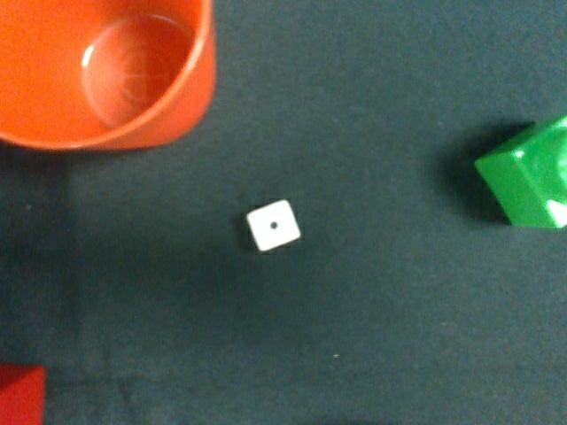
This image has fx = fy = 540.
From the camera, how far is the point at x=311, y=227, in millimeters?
221 millimeters.

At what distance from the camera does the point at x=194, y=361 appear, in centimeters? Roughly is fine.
22 centimeters.

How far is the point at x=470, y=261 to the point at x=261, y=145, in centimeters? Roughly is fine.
10 centimeters.

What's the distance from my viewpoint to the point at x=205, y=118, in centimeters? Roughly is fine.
22 centimeters.

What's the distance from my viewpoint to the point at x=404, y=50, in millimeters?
220 millimeters.

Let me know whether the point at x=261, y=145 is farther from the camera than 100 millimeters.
Yes.

